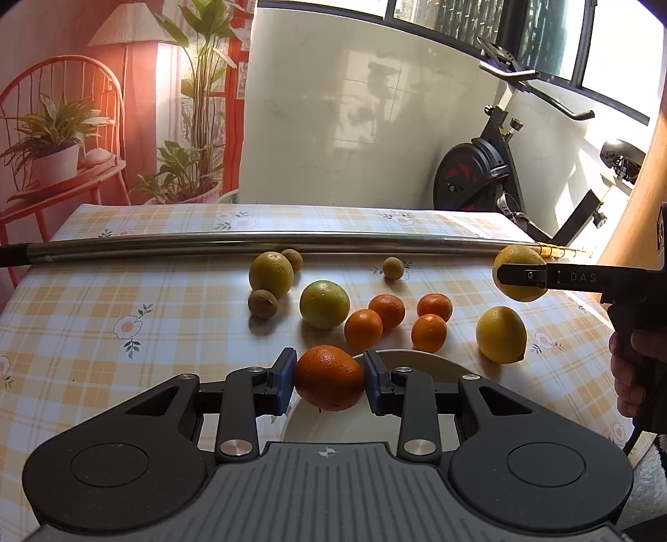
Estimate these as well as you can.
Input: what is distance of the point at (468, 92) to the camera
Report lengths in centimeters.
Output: 126.6 centimeters
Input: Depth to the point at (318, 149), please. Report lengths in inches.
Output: 53.8 inches
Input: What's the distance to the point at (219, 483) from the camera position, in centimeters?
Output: 4.8 centimeters
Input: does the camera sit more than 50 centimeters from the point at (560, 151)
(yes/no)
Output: yes
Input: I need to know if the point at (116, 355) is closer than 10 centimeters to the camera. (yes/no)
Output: no
